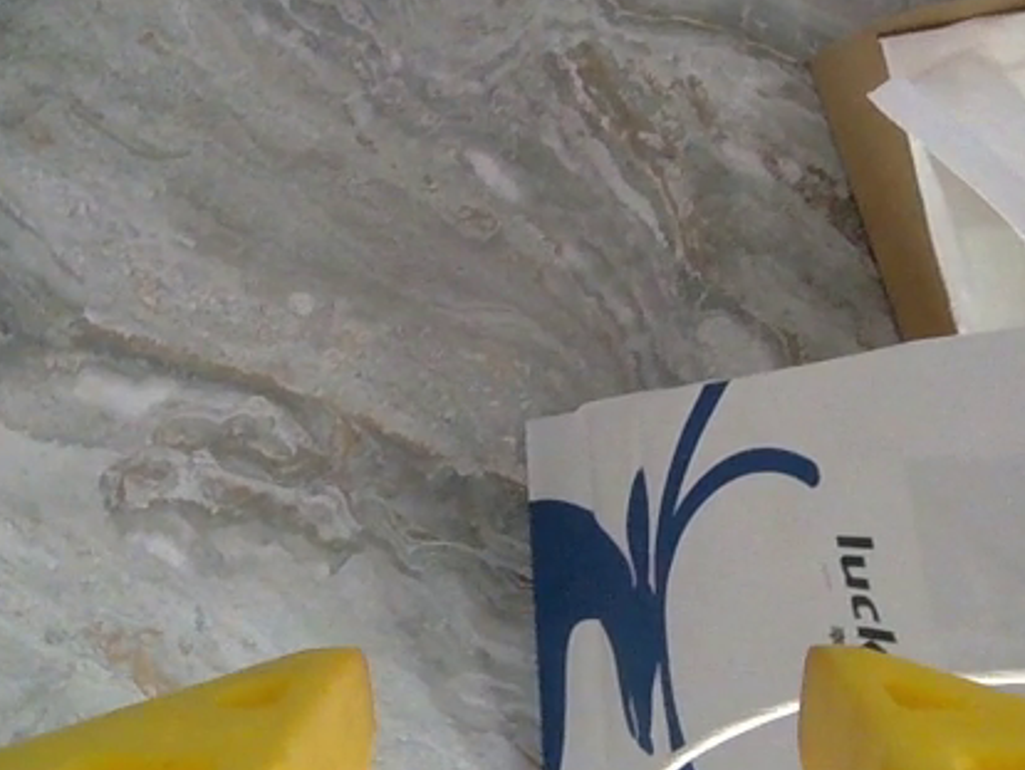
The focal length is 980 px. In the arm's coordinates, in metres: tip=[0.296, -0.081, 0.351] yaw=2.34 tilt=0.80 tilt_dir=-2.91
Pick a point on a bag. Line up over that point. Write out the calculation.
Bag: at (959, 610)
Going straight down, the gripper lands at: (193, 586)
Error right in the picture ≈ 0.143 m
Error up in the picture ≈ 0.001 m
Picture right, in the arm's axes = (cos(yaw), sin(yaw)) = (cos(2.34), sin(2.34)) = (-0.696, 0.718)
Picture up, in the arm's axes = (-sin(yaw), cos(yaw)) = (-0.718, -0.696)
Move = error right · picture right + error up · picture up = 0.143 · (-0.696, 0.718) + 0.001 · (-0.718, -0.696) = (-0.100, 0.102) m
Goal = tip + move = (0.296, -0.081) + (-0.100, 0.102) = (0.196, 0.021) m
Length of the move = √((-0.100)² + 0.102²) = 0.143 m
Lined up already (within 0.02 m)? 0.143 ≥ 0.02, so no
